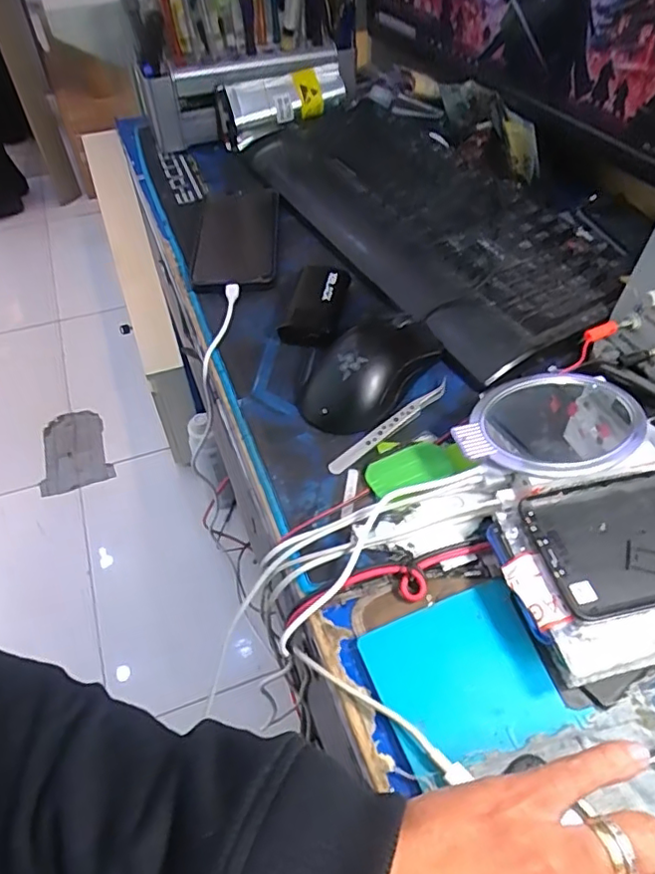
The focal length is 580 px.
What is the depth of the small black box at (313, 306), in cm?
49.8
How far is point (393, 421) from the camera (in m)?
0.416
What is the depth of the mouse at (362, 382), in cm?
44.1
